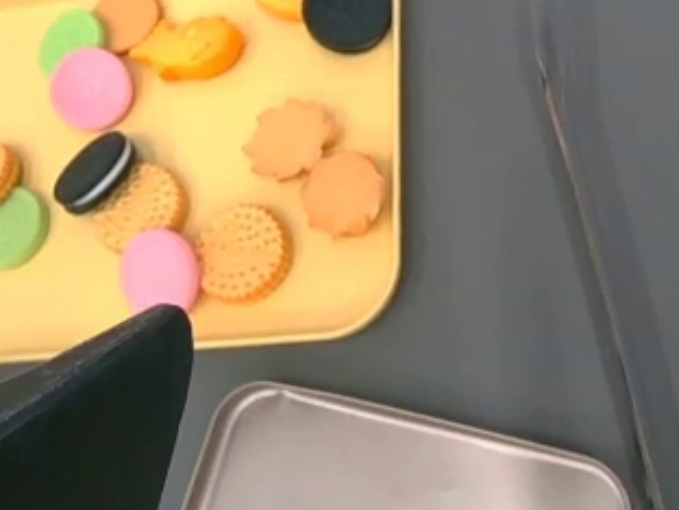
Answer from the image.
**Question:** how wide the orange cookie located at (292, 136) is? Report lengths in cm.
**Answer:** 4.4cm

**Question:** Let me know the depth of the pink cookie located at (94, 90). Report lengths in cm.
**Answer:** 44.8cm

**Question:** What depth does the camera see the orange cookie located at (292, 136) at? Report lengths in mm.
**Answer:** 419mm

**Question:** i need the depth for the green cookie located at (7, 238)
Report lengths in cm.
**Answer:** 43.3cm

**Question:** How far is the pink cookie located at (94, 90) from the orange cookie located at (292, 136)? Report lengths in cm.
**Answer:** 11.8cm

